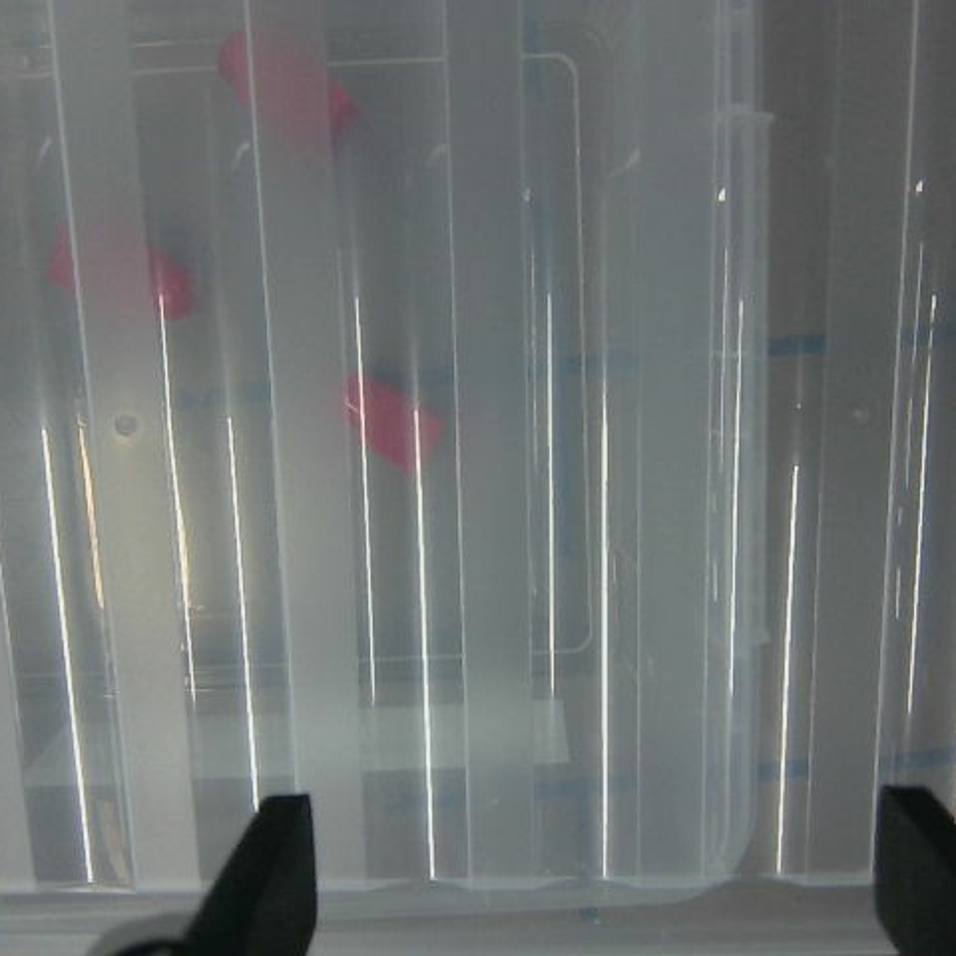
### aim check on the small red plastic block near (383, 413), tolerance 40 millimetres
No

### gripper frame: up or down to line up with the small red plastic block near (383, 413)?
up

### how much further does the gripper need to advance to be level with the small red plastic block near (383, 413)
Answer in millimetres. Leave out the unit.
160

